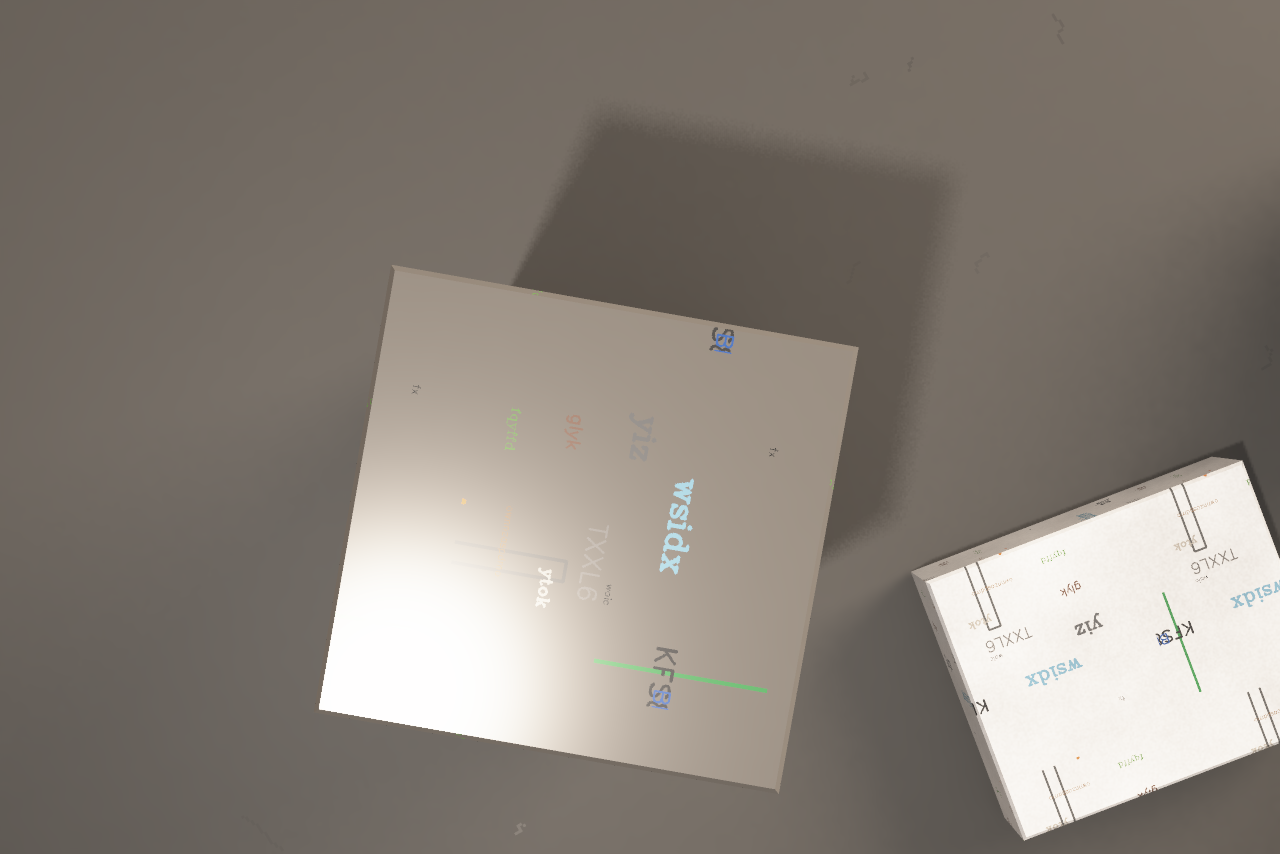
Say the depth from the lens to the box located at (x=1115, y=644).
About 18.7 in.
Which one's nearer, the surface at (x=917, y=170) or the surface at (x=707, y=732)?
The surface at (x=707, y=732).
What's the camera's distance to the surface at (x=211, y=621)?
About 19.8 in.
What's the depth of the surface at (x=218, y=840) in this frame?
About 19.8 in.
